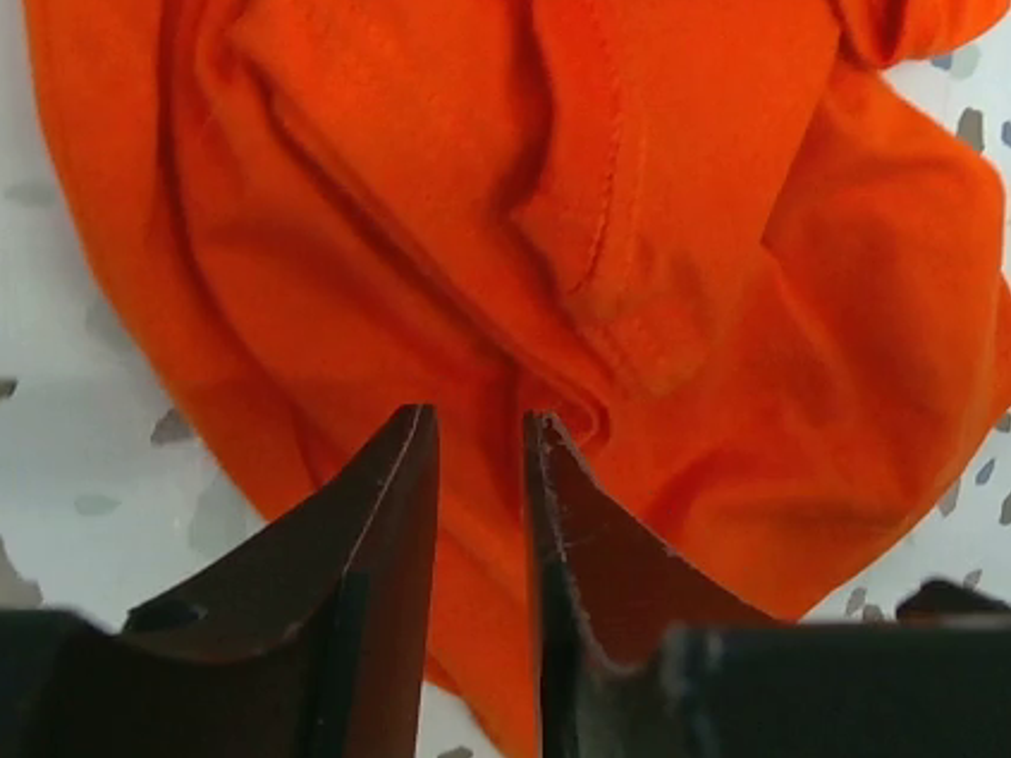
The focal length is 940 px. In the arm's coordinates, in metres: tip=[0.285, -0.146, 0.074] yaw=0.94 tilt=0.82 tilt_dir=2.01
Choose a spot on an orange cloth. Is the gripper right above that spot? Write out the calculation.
Orange cloth: at (658, 123)
Where the gripper would land: (375, 361)
Error right in the picture: about 0.050 m
Error up in the picture: about 0.049 m
Picture right, in the arm's axes = (cos(yaw), sin(yaw)) = (cos(0.94), sin(0.94)) = (0.590, 0.808)
Picture up, in the arm's axes = (-sin(yaw), cos(yaw)) = (-0.808, 0.590)
Move = error right * picture right + error up * picture up = 0.050 * (0.590, 0.808) + 0.049 * (-0.808, 0.590) = (-0.010, 0.069) m
New position = tip + move = (0.285, -0.146) + (-0.010, 0.069) = (0.275, -0.077) m
Length of the move = sqrt((-0.010)^2 + 0.069^2) = 0.070 m
Lined up (within 0.02 m)? 0.070 >= 0.02, so no
